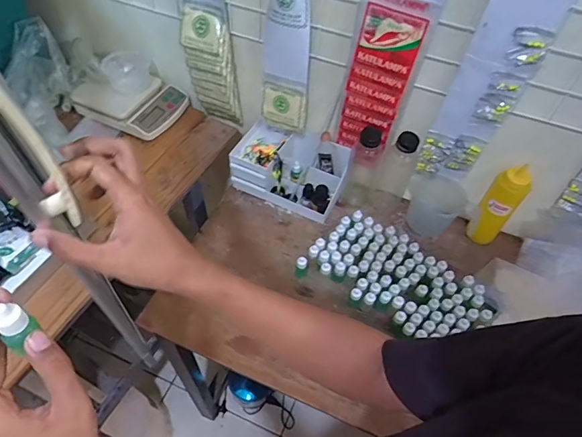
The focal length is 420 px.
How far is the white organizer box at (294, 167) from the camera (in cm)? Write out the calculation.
Edge pixels: (234, 147), (340, 192)
Real size ≈ 25.5 cm
Size in pixels = √((340 - 234)² + (192 - 147)²) = 115 px
Depth = focal length × real size / size in pixels = 420 × 25.5 / 115 = 93.1 cm
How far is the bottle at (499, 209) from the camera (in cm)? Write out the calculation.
Edge pixels: (528, 164), (471, 240)
Real size ≈ 19.0 cm
Size in pixels = √((528 - 471)² + (240 - 164)²) = 95 px
Depth = focal length × real size / size in pixels = 420 × 19.0 / 95 = 84.0 cm
